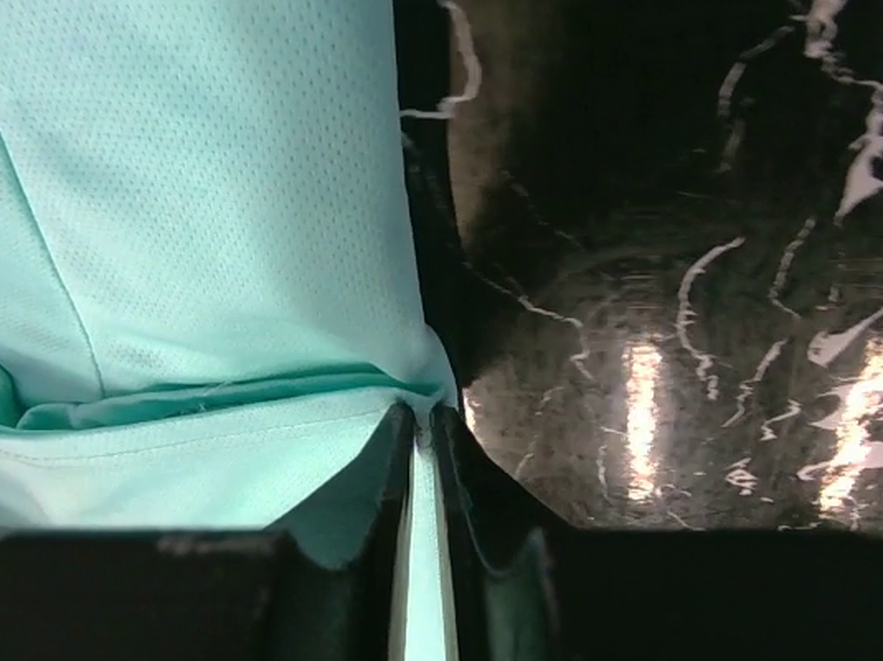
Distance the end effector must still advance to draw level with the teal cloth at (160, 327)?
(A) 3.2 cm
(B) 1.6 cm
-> B
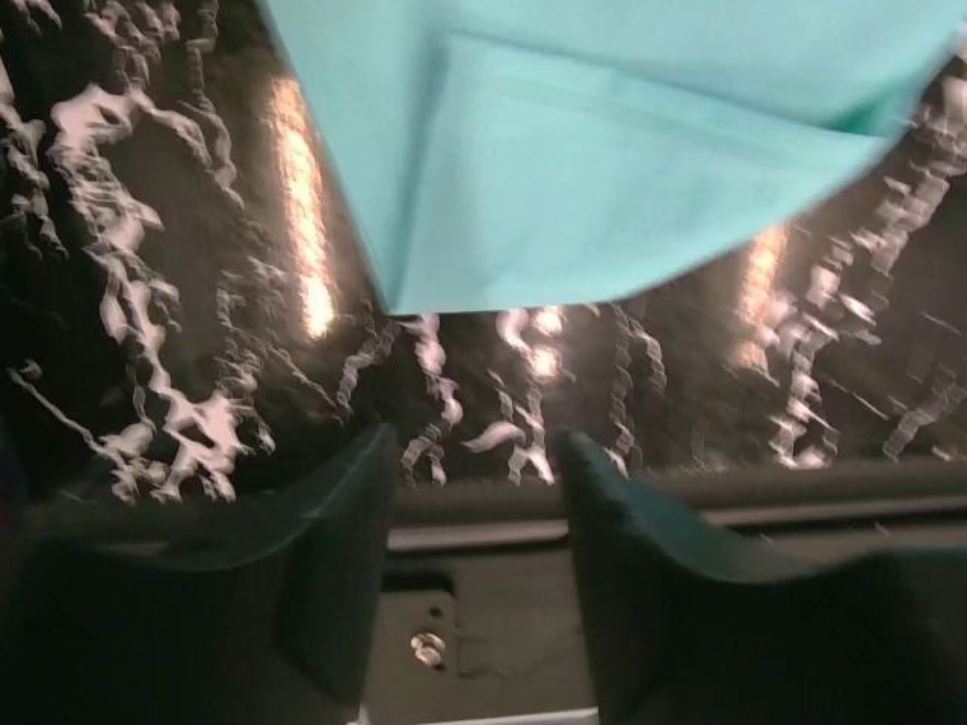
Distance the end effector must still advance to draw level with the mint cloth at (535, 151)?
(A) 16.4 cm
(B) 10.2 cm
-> B
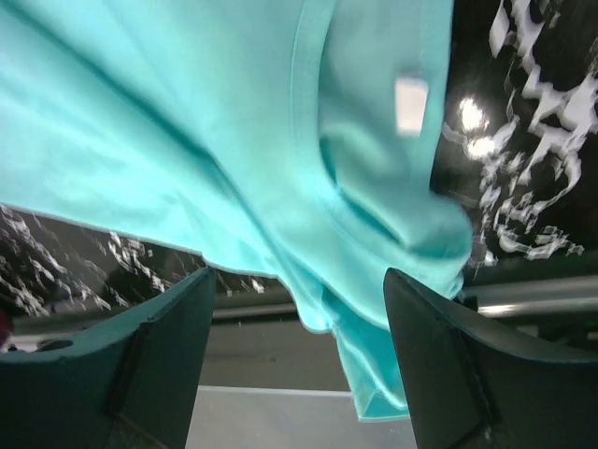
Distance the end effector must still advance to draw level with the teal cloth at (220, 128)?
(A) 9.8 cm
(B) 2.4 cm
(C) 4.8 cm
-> A
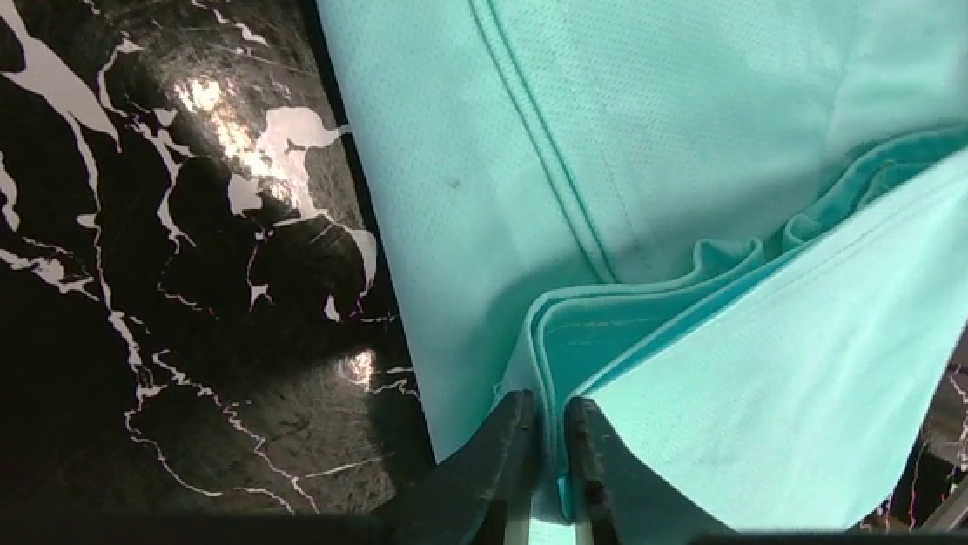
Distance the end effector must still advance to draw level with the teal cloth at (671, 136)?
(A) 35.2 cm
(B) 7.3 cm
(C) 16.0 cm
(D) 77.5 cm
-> B
